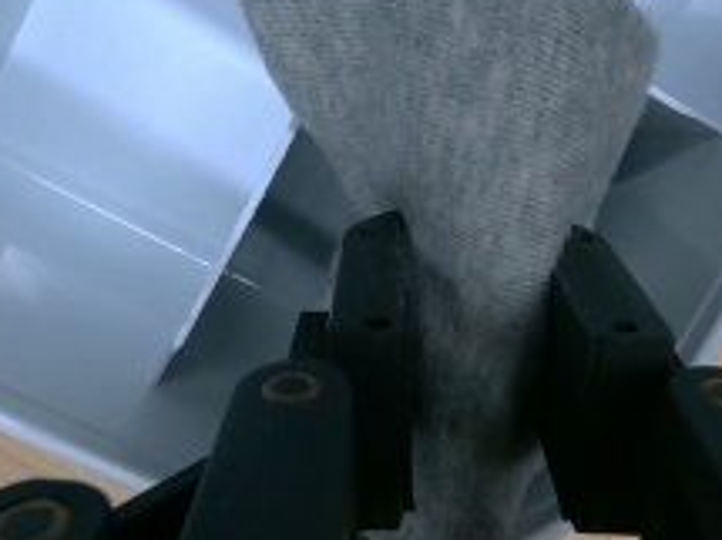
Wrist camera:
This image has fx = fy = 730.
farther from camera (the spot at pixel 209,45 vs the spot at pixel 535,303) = spot at pixel 209,45
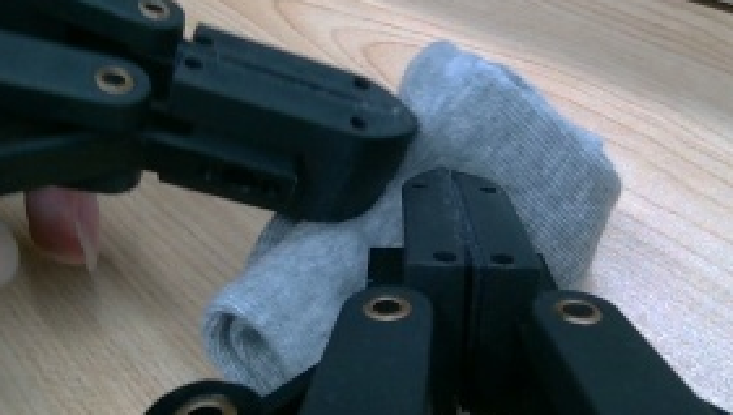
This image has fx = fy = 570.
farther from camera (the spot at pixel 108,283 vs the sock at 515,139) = spot at pixel 108,283
